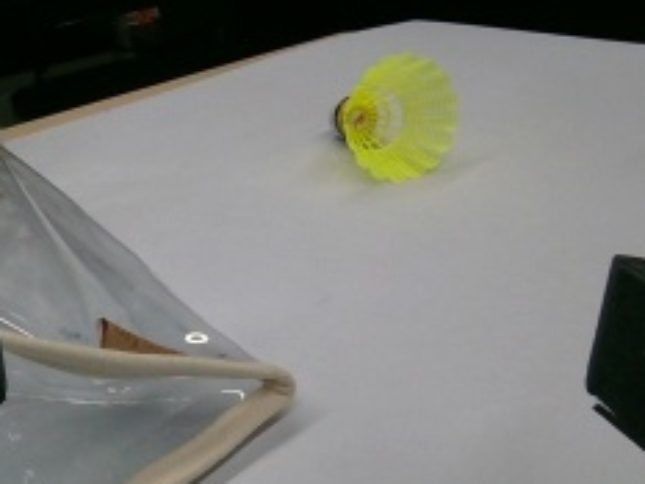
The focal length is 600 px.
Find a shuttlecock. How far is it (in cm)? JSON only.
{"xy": [397, 117], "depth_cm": 32.6}
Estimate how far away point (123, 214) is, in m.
0.308
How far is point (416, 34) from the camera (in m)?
0.624
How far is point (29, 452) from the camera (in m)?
0.174
